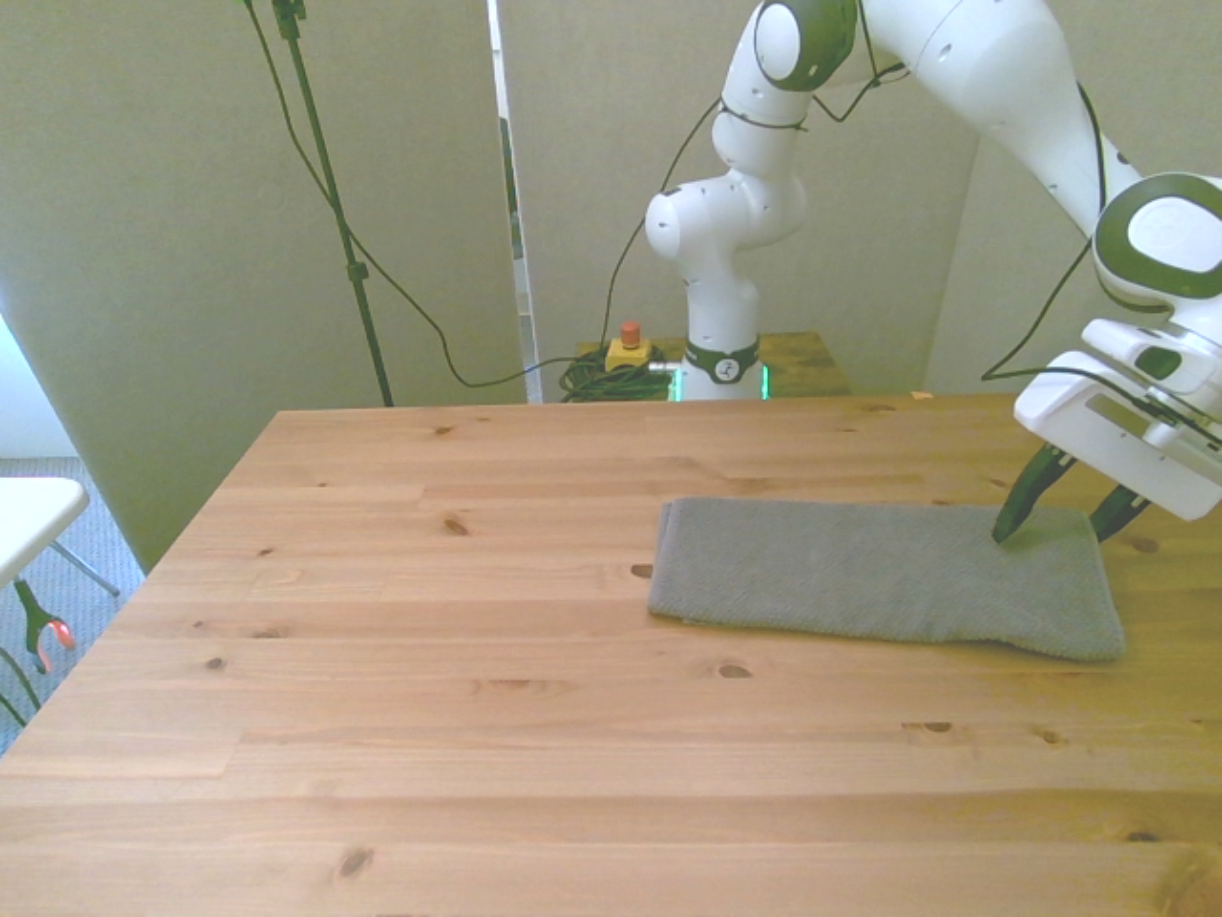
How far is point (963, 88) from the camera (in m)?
0.666
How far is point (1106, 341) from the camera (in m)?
0.593
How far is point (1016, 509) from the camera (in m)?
0.657
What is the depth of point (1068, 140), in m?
0.700
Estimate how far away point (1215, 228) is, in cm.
55.4
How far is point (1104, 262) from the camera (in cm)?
61.1
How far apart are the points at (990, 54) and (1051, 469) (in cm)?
35.9
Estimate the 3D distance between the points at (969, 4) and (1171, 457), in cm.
42.1
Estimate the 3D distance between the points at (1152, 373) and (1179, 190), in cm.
14.0
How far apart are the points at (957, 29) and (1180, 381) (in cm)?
35.0
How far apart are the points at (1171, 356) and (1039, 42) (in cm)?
28.8
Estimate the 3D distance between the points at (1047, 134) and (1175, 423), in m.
0.297
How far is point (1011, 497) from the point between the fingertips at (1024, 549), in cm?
5.7
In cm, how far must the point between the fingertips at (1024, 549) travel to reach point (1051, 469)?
9.0
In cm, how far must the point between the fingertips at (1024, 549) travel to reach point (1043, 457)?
9.6
